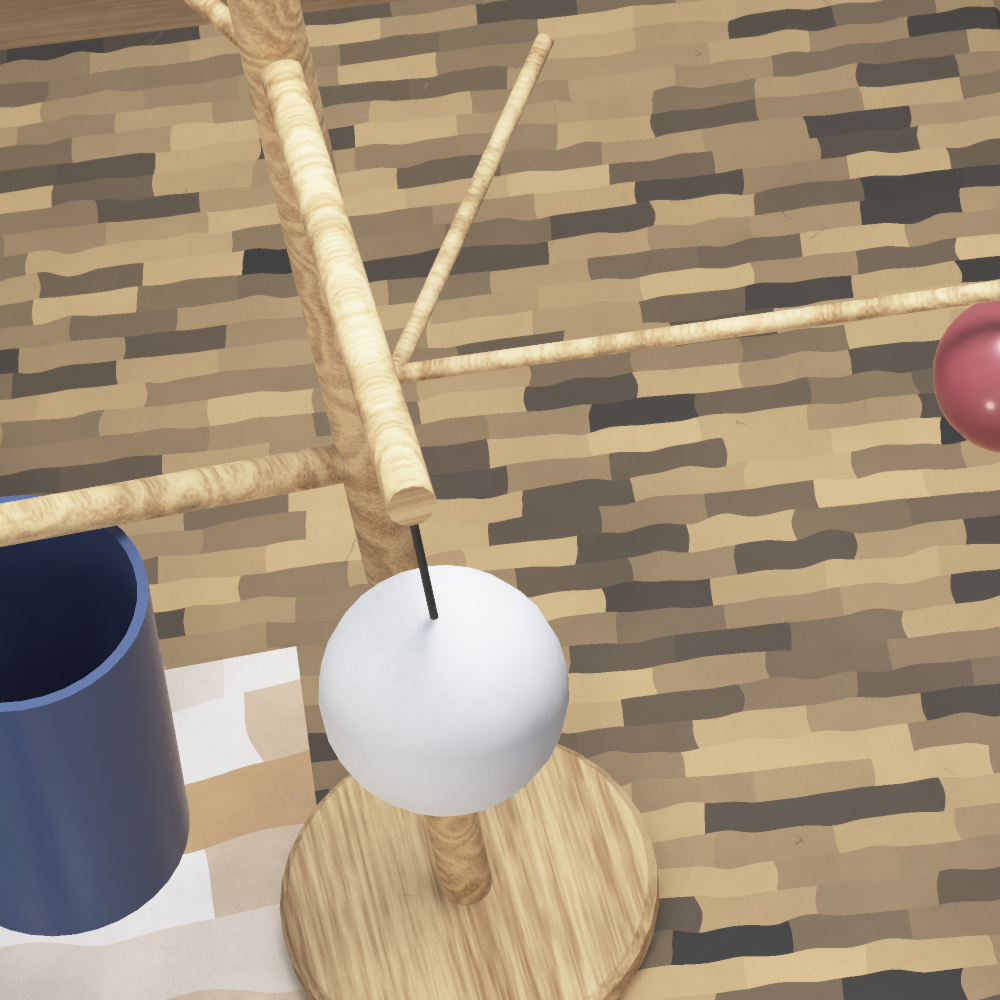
closest between point (331, 761) and the ball at pixel (443, 691) = ball at pixel (443, 691)
point (311, 486) distance to camera (mm) = 978
larger camera distance point (55, 868) or point (14, 226) = point (14, 226)
closer to viewer point (297, 865) vs point (342, 323) = point (342, 323)
point (448, 993) depth value (mm) = 1148
